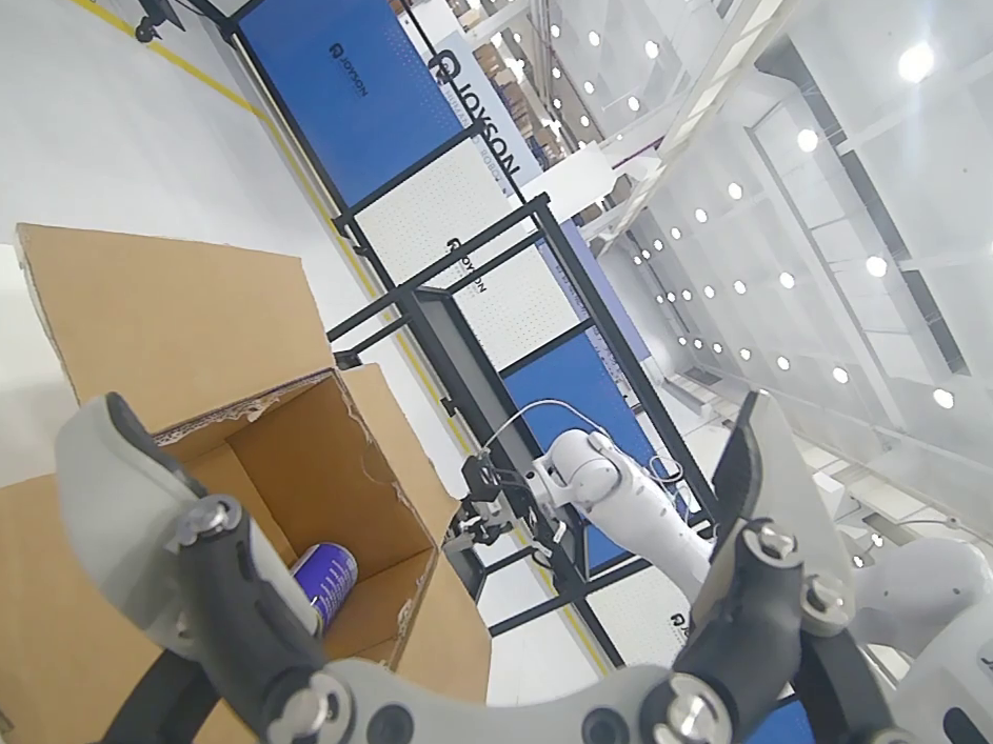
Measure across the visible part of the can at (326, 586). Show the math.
Physical size ~ 5.9 cm
Edges: (297, 563), (343, 599)
Size in pixels = sqrt((343 - 297)**2 + (599 - 563)**2) = 58 px
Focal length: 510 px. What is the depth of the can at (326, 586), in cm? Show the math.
Distance = focal length * physical size / size in pixels = 510 * 5.9 / 58 = 51.9 cm
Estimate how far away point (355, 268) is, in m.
3.07
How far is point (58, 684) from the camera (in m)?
0.15
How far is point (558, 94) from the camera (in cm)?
593.8
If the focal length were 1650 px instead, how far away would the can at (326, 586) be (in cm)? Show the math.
Distance = focal length * physical size / size in pixels = 1650 * 5.9 / 58 = 167.8 cm
